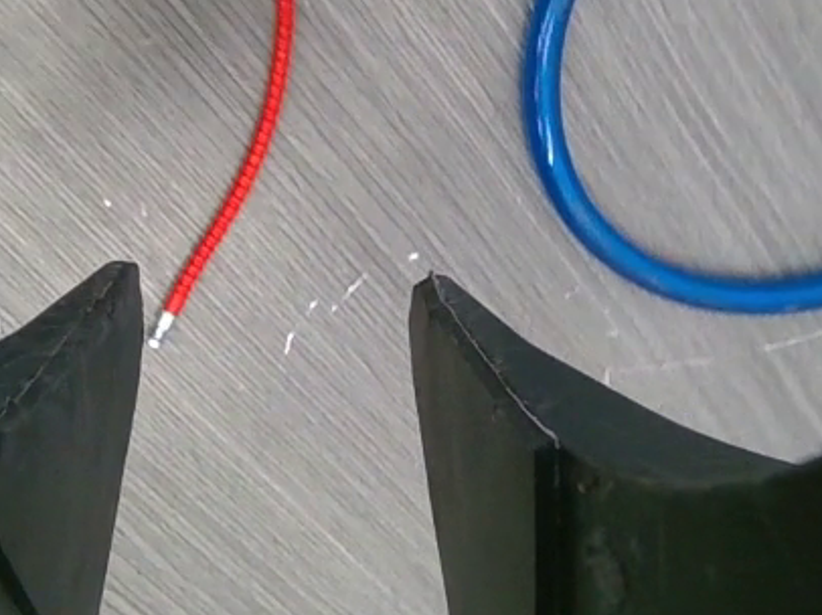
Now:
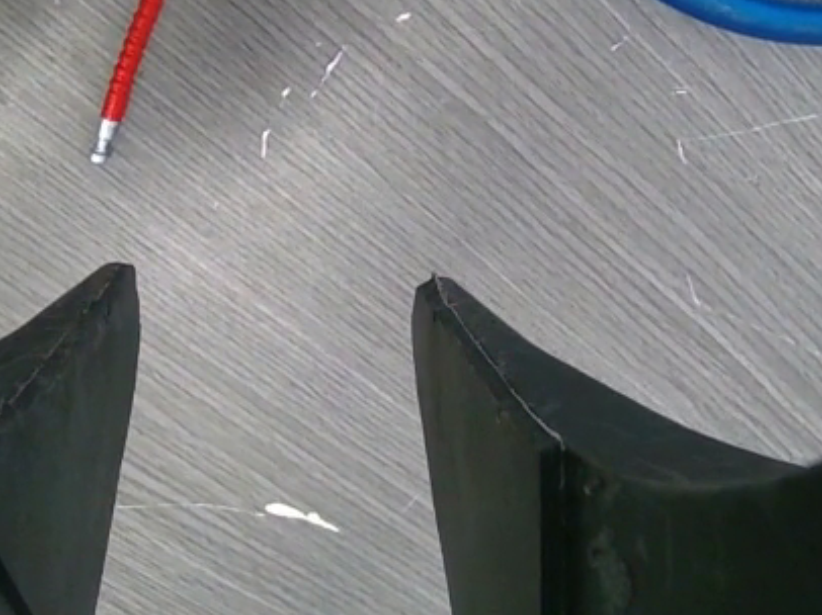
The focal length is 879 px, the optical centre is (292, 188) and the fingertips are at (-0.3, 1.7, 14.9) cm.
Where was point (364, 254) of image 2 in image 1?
[352, 437]
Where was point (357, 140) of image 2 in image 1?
[362, 347]
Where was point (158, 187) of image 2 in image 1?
[197, 369]
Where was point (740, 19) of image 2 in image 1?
[660, 284]
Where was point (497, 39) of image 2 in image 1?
[481, 280]
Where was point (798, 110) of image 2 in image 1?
[696, 355]
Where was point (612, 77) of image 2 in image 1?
[563, 318]
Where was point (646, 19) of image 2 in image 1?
[594, 276]
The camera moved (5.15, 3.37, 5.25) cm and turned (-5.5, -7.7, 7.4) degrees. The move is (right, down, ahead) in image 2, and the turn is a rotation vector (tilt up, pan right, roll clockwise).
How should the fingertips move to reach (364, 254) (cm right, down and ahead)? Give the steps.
Match in image 1: (352, 437)
Lens distortion: small
With the camera's turn undone = (352, 437) rotated by (5.5, 7.7, -7.4) degrees = (496, 335)
Shift in x = 496 − 364 = 132 px
Pixels from centre = 496 − 292 = 204 px
Depth = (focal length × move right − pixels from centre × move ahead) / shift = (879 × 5.15 − 204 × 5.25) / 132 = (4526.85 − 1071) / 132 = 3455.85 / 132 = 26.2 cm
Right of the camera = (x − centre x) × depth / focal length = (364 − 292) × 26.2 / 879 = 2.1 cm
Down from the camera = (y − centre y) × depth / focal length = (254 − 188) × 26.2 / 879 = 2.0 cm
Offset = (right, down, depth) − fingertips = (2.1, 2.0, 26.2) − (-0.3, 1.7, 14.9) = (2.4, 0.3, 11.3) cm
Between the fingers? no
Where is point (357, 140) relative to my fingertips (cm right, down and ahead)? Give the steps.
Match in image 1: (362, 347)
Lens distortion: small
With the camera's turn undone = (362, 347) rotated by (5.5, 7.7, -7.4) degrees = (496, 246)
Shift in x = 496 − 357 = 139 px
Pixels from centre = 496 − 292 = 204 px
Depth = (focal length × move right − pixels from centre × move ahead) / shift = (879 × 5.15 − 204 × 5.25) / 139 = (4526.85 − 1071) / 139 = 3455.85 / 139 = 24.9 cm
Right of the camera = (x − centre x) × depth / focal length = (357 − 292) × 24.9 / 879 = 1.8 cm
Down from the camera = (y − centre y) × depth / focal length = (140 − 188) × 24.9 / 879 = -1.4 cm
Offset = (right, down, depth) − fingertips = (1.8, -1.4, 24.9) − (-0.3, 1.7, 14.9) = (2.1, -3.1, 10.0) cm
Between the fingers? no
